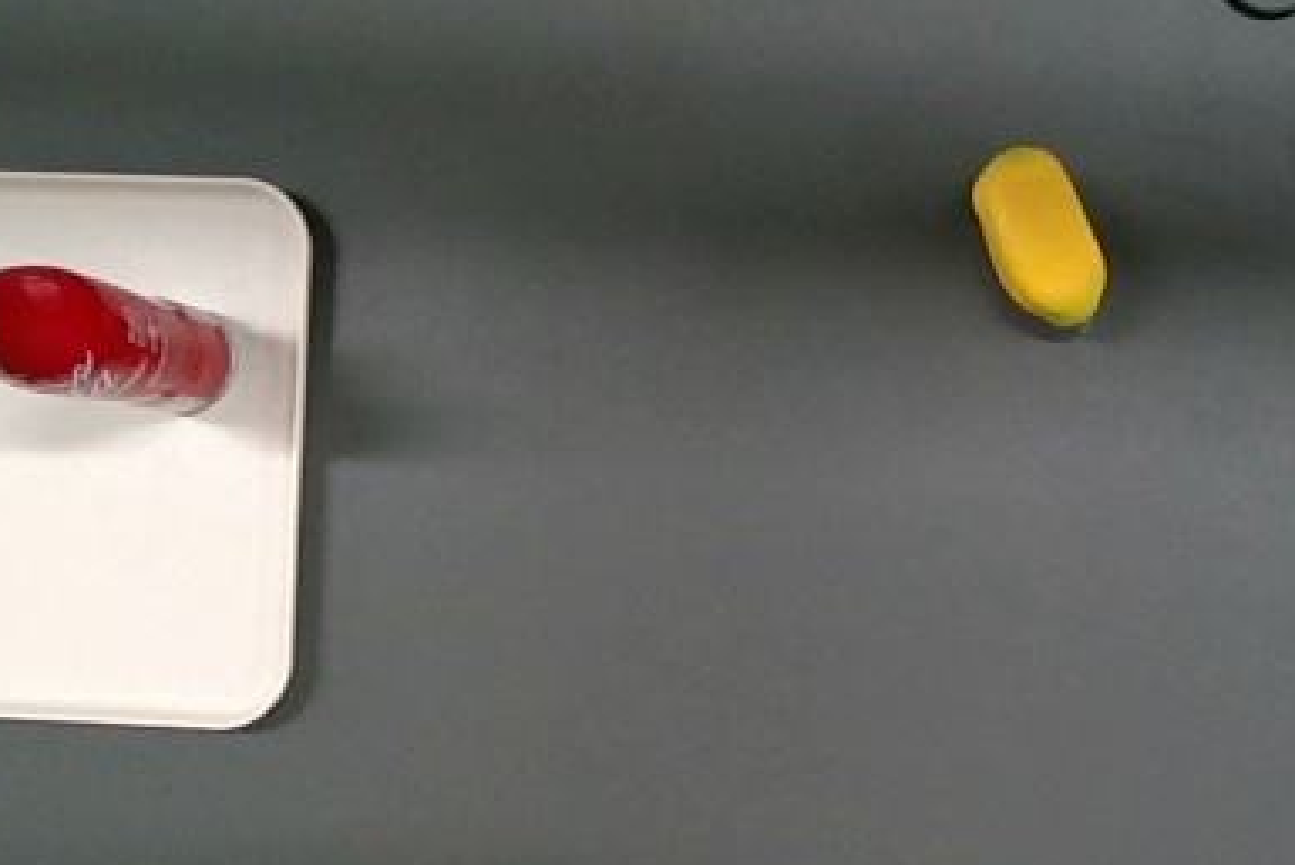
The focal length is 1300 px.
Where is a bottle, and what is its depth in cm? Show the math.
Position in the image: (45, 328)
Opposite edges: (34, 389), (58, 271)
Apparent size = √((58 - 34)² + (389 - 271)²) = 120 px
True size ≈ 4.8 cm
Depth = focal length · true size / apparent size = 1300 · 4.8 / 120 = 52.0 cm
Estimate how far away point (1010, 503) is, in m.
0.622
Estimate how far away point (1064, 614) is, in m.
0.621
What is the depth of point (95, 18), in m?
0.638
